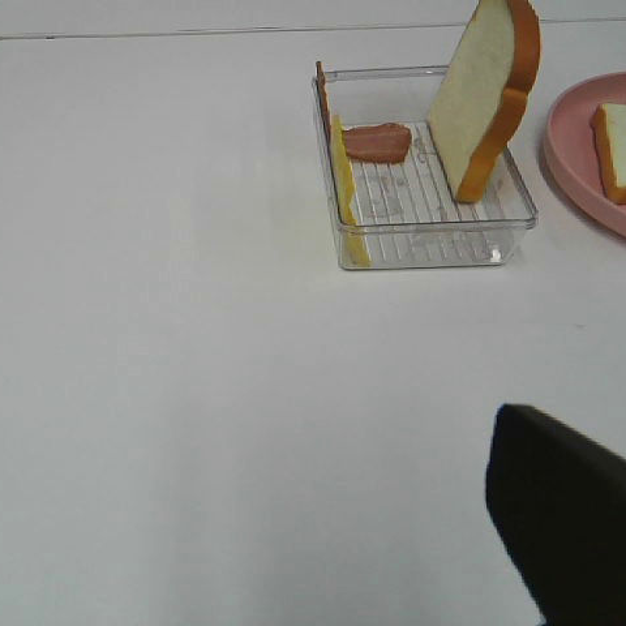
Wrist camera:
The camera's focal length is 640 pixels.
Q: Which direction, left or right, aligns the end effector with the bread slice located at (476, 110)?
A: Right.
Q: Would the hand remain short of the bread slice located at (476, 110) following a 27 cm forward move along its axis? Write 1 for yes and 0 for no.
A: 1
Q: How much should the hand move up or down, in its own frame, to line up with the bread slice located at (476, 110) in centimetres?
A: Up by 2.3 cm.
